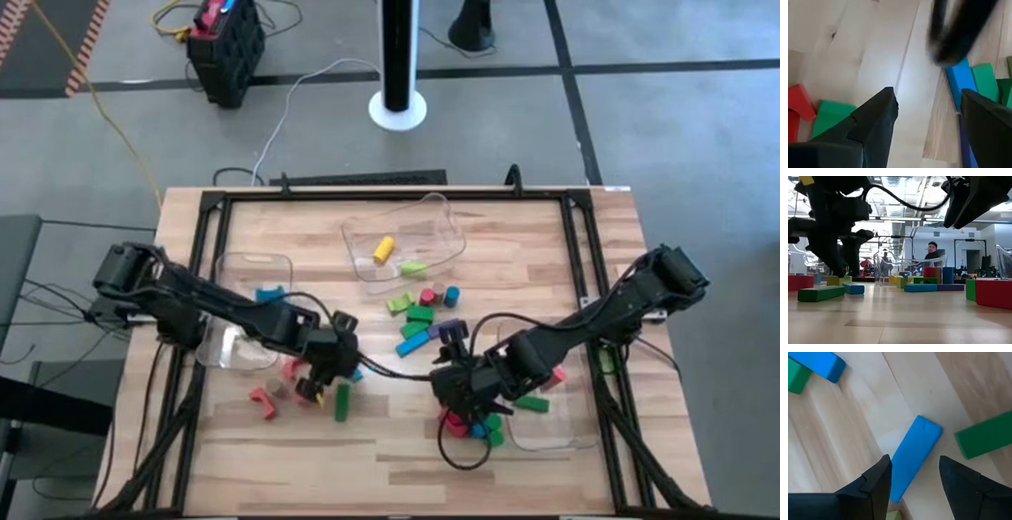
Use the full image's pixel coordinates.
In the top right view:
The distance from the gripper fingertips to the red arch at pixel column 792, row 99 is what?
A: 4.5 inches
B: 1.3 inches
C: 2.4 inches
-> A
